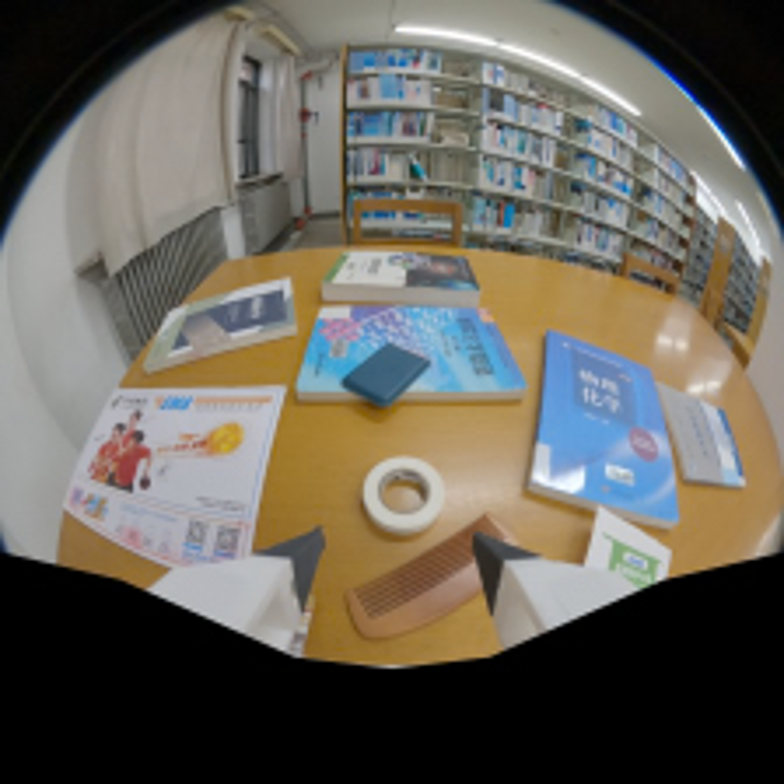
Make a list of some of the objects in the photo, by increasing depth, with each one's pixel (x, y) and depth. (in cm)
- brown wooden comb: [442, 579]; 19.1 cm
- white flyer: [173, 477]; 24.2 cm
- white tape roll: [407, 467]; 25.2 cm
- blue book: [603, 432]; 27.9 cm
- dark blue small box: [386, 372]; 32.7 cm
- blue book: [467, 351]; 36.5 cm
- white book: [372, 278]; 46.8 cm
- wooden chair: [453, 208]; 89.2 cm
- radiator: [162, 274]; 110.9 cm

